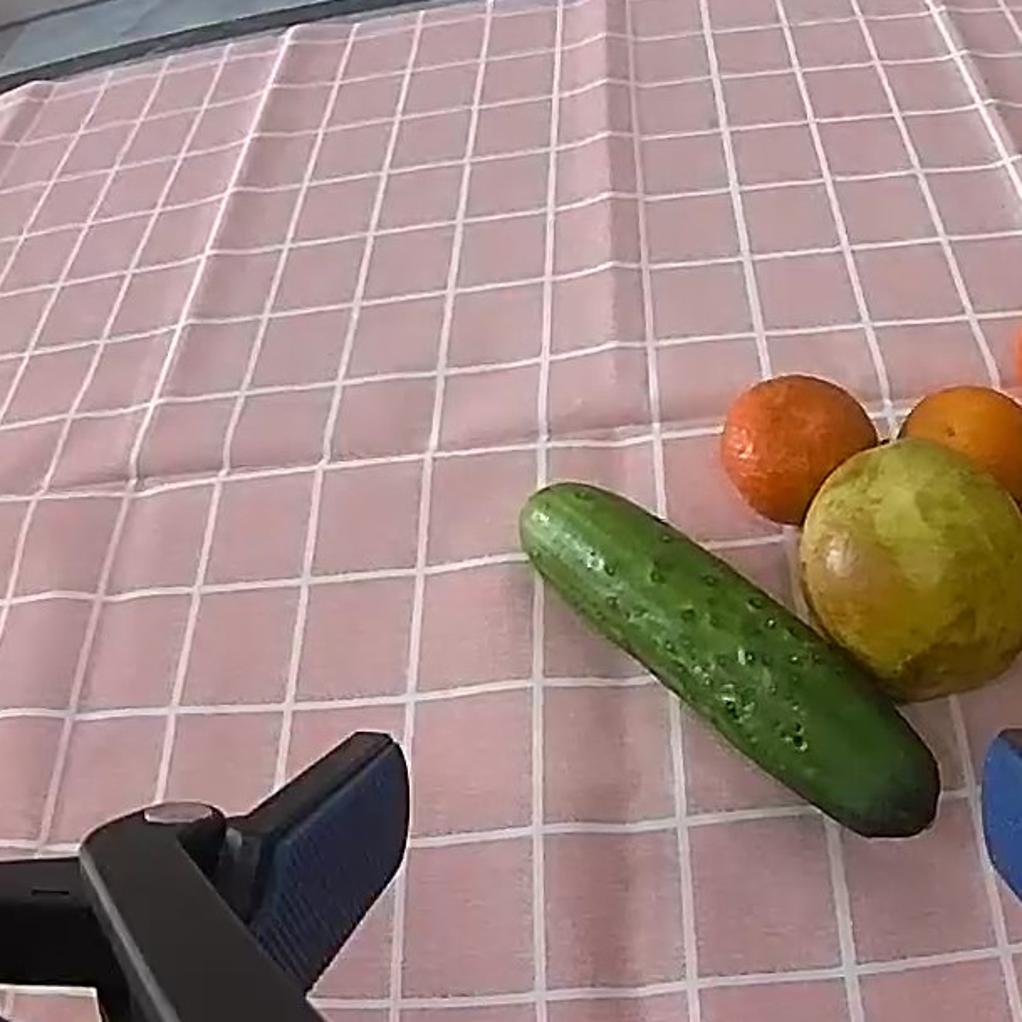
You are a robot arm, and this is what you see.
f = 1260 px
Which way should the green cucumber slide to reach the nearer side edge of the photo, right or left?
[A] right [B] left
A
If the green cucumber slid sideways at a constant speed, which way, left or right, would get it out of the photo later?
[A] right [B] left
B
